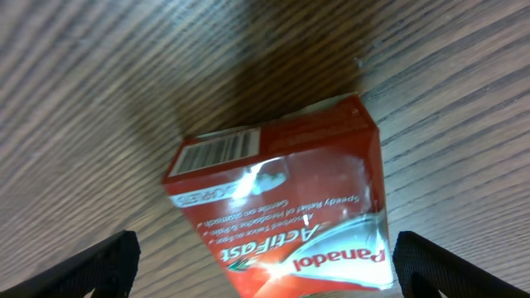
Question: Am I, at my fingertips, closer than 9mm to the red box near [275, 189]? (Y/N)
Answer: N

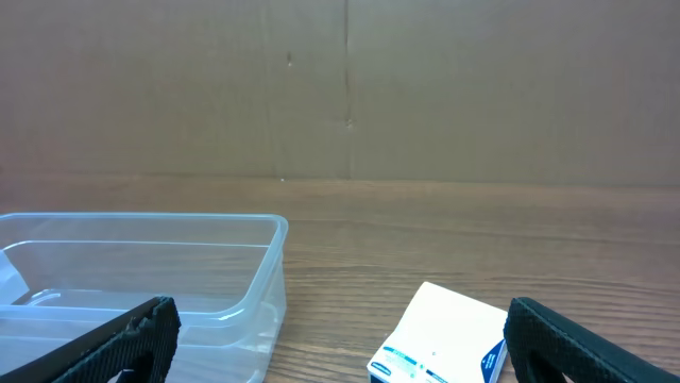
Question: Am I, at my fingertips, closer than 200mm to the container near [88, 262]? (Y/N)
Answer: N

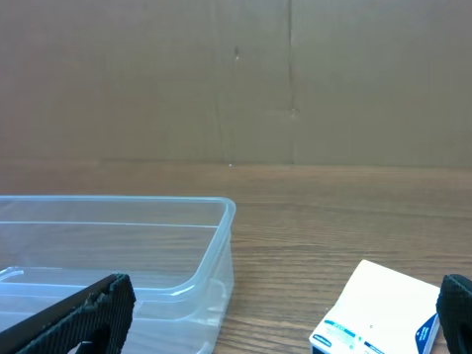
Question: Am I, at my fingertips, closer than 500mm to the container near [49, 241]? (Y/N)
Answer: Y

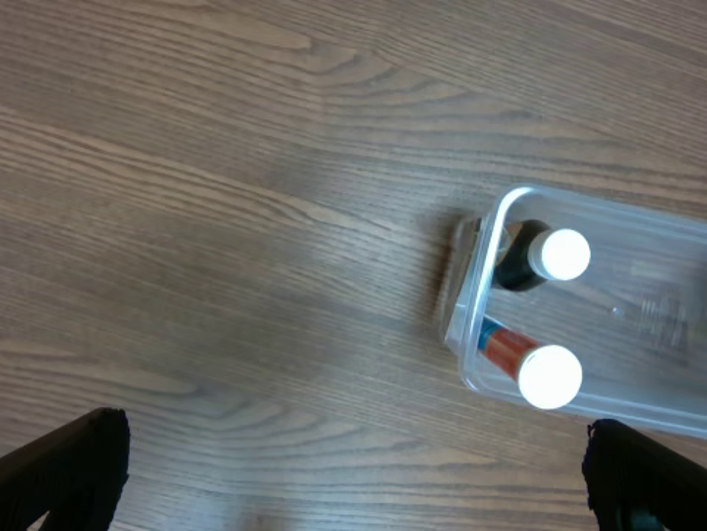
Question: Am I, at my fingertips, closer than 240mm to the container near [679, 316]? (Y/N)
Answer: N

